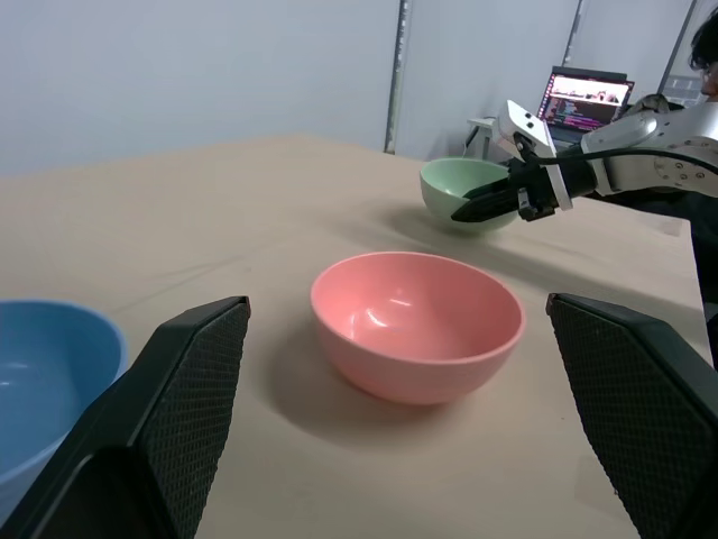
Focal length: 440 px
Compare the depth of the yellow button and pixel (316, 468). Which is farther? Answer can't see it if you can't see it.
can't see it
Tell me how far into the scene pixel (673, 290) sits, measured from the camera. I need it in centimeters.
The photo places pixel (673, 290) at a depth of 44.8 cm.
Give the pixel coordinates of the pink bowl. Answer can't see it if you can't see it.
(416, 325)
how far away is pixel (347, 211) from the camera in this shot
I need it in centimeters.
From the lens, pixel (347, 211) is about 58.2 cm away.
